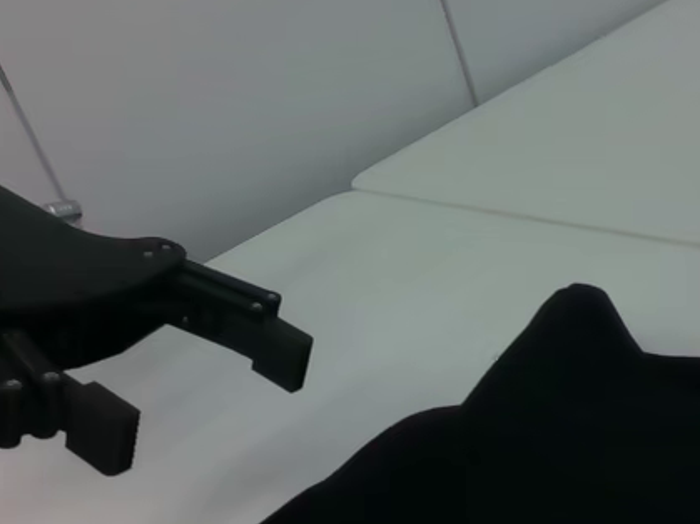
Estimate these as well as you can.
1. how far away is pixel x=593, y=301 from the camera in this shot
537 mm.
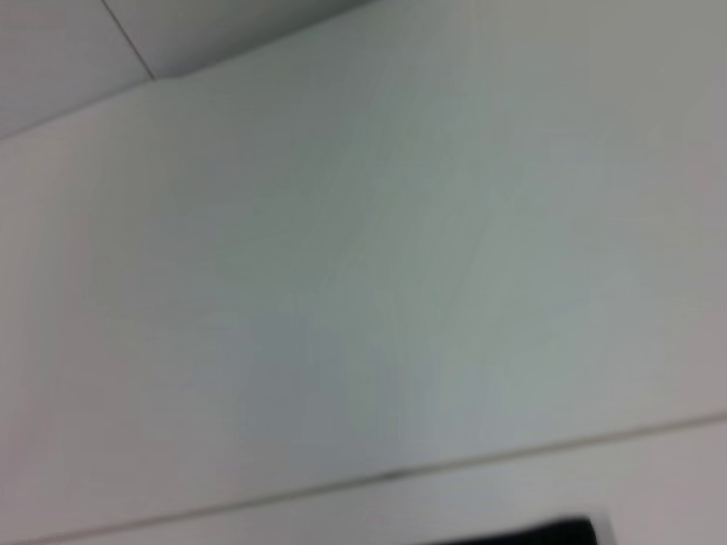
2. how far away is pixel x=407, y=397 from the camera in this shot
370 mm.
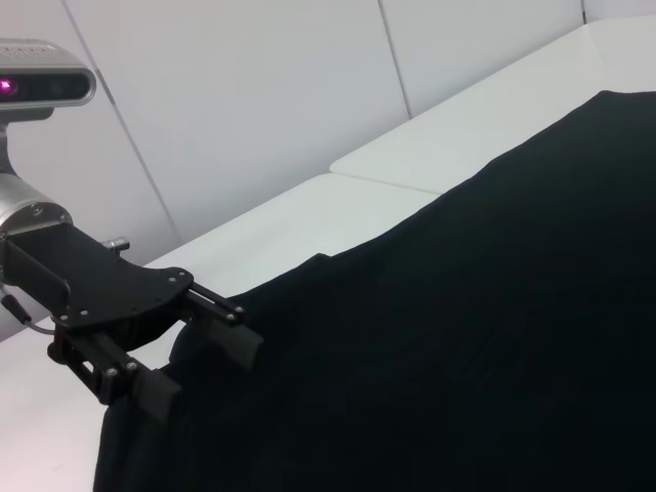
3. how far away is pixel x=203, y=83 from the camera in this shot
796 mm.
